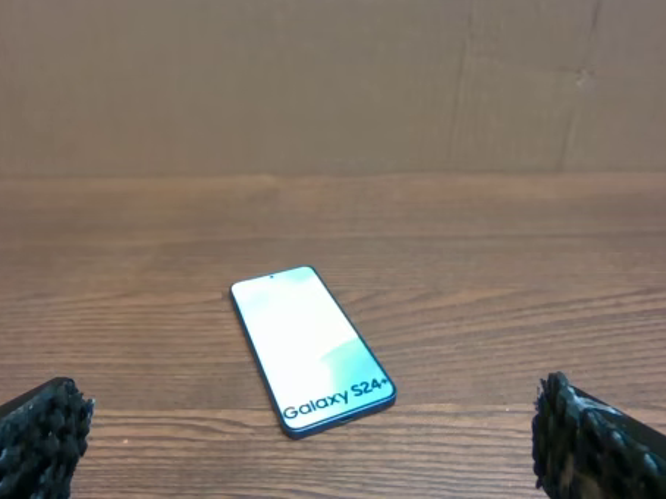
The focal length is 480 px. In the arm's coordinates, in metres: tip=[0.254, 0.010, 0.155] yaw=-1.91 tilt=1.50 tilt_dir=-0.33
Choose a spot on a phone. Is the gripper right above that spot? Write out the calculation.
Phone: pixel (330, 383)
Spot straight below the gripper: below the image
Gap right in the image ≈ 0.009 m
Gap up in the image ≈ 0.151 m
Image right, in the arm's axes = (cos(yaw), sin(yaw)) = (cos(-1.91), sin(-1.91)) = (-0.333, -0.943)
Image up, in the arm's axes = (-sin(yaw), cos(yaw)) = (0.943, -0.333)
Move = gap right * image right + gap up * image up = 0.009 * (-0.333, -0.943) + 0.151 * (0.943, -0.333) = (0.139, -0.059) m
New position = tip + move = (0.254, 0.010) + (0.139, -0.059) = (0.393, -0.049) m
Distance to move = sqrt(0.139^2 + (-0.059)^2) = 0.151 m
Lined up (within 0.02 m)? 0.151 >= 0.02, so no
